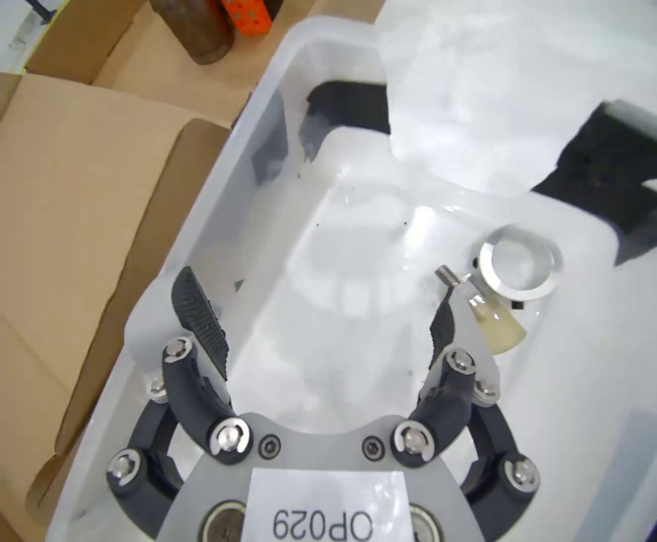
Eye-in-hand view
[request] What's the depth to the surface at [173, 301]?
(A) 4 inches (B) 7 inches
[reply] A
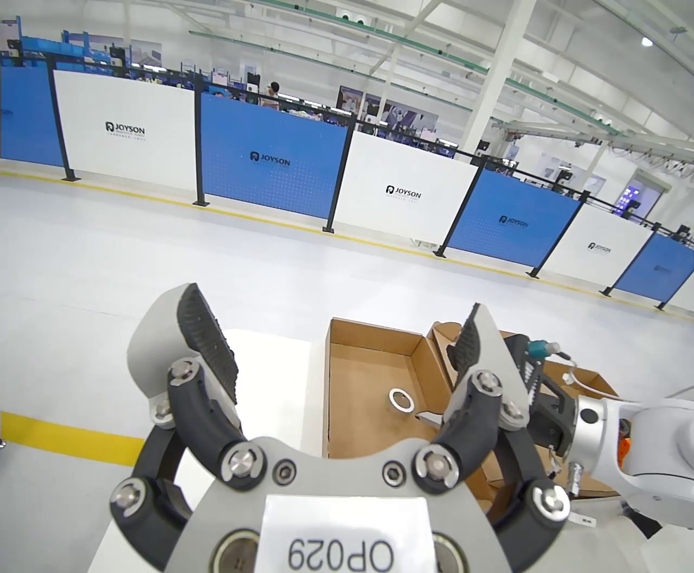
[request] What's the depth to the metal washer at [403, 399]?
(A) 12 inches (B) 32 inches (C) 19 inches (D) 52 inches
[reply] C
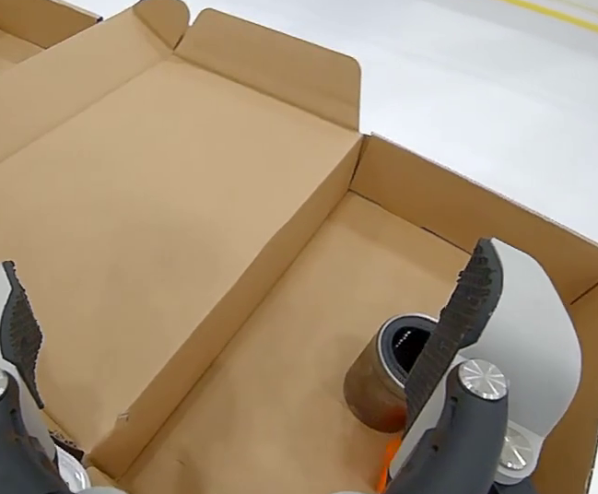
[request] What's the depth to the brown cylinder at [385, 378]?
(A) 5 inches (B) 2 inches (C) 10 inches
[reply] C
